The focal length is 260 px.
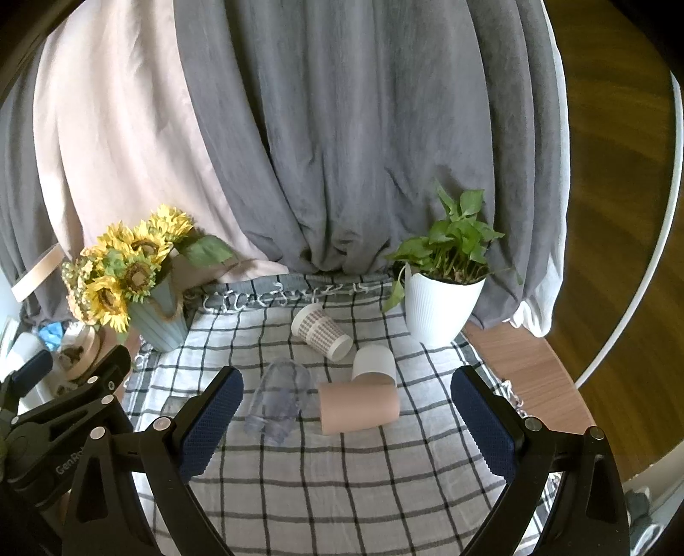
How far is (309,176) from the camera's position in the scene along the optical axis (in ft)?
1.408

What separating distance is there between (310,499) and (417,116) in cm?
58.5

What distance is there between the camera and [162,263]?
388 millimetres

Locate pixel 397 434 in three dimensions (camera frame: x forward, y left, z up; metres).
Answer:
(0.329, -0.073, -0.200)

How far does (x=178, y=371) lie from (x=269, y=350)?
0.622 ft

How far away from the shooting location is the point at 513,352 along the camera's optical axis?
435mm

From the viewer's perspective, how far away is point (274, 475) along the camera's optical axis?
28.0cm

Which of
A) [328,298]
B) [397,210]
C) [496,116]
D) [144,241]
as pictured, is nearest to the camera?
[496,116]

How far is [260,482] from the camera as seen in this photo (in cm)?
27.0

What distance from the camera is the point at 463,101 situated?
295 mm

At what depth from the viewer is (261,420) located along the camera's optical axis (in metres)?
0.291

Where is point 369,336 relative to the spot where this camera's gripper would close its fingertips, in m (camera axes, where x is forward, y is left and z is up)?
(0.354, -0.044, -0.044)

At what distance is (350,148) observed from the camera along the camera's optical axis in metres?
0.360

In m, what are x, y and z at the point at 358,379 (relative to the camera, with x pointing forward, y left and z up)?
(0.355, -0.019, -0.121)

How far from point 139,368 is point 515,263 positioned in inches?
29.60

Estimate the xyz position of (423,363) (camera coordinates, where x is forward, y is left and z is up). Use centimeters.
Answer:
(42.8, -13.4, -12.1)

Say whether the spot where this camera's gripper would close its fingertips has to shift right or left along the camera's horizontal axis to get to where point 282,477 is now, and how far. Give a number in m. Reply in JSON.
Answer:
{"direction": "left", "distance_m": 0.084}

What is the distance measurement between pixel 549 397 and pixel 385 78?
0.627m

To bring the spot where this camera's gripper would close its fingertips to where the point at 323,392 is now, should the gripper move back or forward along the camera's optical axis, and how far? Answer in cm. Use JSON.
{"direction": "forward", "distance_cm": 18.9}

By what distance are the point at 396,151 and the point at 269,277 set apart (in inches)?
14.67

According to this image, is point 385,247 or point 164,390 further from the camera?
point 385,247

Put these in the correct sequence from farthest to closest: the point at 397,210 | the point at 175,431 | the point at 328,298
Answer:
the point at 328,298, the point at 397,210, the point at 175,431

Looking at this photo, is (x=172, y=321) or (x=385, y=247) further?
(x=385, y=247)

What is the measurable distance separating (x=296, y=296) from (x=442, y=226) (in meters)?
0.341

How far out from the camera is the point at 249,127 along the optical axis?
335mm

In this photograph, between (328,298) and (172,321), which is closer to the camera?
(172,321)

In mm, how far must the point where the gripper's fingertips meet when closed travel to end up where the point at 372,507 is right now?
258
